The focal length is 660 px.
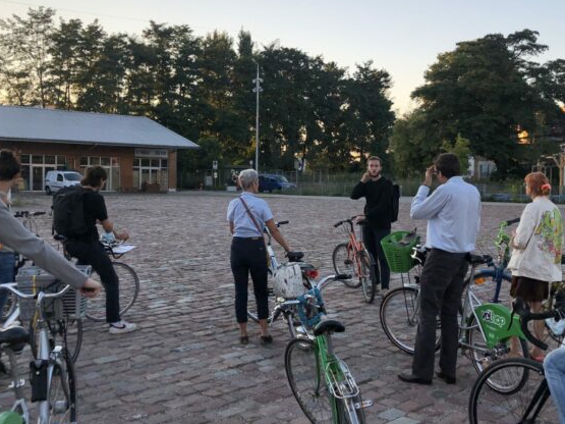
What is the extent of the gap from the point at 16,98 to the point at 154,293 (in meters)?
61.9

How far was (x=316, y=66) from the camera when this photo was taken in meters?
75.1

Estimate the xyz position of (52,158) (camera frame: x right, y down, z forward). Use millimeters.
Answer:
(-16959, -3945, 48203)

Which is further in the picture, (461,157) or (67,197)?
(461,157)

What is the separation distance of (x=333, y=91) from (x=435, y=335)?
72422 millimetres

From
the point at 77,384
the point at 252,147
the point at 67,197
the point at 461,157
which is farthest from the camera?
the point at 252,147

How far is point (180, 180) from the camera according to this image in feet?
201

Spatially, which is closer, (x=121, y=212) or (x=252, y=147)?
(x=121, y=212)

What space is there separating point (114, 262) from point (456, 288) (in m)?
4.46

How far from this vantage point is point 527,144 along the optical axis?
2065 inches

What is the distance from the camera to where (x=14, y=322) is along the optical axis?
3383 millimetres

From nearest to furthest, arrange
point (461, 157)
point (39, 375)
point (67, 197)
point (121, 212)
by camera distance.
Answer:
point (39, 375) → point (67, 197) → point (121, 212) → point (461, 157)

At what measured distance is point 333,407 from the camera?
11.6 feet

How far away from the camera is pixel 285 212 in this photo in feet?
91.0

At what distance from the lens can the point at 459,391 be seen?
17.5 ft

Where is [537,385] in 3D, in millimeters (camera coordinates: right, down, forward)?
(1388, 946, 3605)

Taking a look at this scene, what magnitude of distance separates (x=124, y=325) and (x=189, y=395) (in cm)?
223

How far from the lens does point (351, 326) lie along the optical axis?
7.55 m

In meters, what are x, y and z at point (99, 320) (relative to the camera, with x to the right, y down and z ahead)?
(-2.16, 1.28, 7.74)

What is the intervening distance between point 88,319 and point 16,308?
411 cm

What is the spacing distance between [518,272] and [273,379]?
233 centimetres

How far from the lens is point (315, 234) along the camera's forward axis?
1782 centimetres

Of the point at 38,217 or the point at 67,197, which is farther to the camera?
the point at 38,217
